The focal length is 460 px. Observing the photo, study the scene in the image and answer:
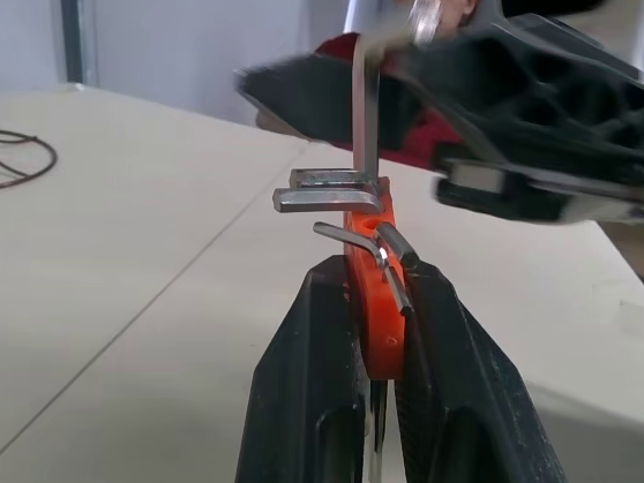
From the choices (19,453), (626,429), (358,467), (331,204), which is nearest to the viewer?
(358,467)

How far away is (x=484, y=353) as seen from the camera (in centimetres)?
6.7

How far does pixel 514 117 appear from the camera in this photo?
0.089m

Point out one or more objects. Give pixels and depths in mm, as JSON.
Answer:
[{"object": "loose hex key", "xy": [365, 117], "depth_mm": 86}]

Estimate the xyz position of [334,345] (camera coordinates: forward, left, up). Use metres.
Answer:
(0.067, -0.002, -0.015)

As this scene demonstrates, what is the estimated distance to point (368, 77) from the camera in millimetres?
83

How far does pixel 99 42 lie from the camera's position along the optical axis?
0.935m

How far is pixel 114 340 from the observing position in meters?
0.253

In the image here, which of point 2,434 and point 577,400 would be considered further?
point 577,400

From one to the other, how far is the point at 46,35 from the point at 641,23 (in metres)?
0.998

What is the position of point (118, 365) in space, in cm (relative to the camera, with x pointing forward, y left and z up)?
(23.8, 10.6, -6.5)

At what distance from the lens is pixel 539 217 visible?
118 millimetres

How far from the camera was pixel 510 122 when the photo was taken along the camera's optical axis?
0.088m

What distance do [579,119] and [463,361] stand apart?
63mm

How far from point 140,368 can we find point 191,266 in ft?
0.331

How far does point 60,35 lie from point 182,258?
78.5 centimetres

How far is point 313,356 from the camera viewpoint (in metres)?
0.065
